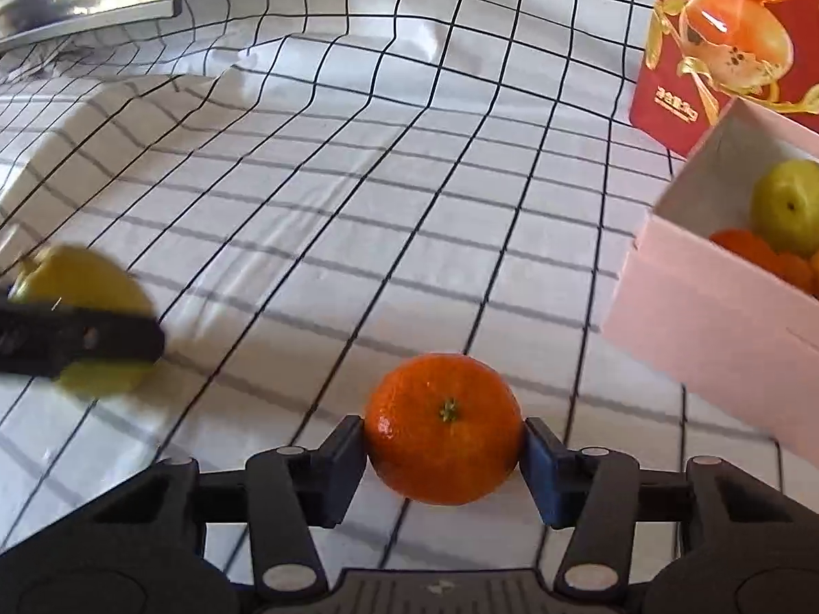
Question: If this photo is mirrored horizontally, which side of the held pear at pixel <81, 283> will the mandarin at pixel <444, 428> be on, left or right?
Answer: Left

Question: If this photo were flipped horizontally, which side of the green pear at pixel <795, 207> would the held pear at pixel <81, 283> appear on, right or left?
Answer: Right

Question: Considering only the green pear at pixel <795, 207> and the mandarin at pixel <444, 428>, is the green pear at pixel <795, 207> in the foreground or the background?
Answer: The background

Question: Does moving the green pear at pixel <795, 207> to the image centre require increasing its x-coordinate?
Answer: No

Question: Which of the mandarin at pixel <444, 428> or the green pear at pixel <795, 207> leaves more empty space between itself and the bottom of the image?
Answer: The green pear

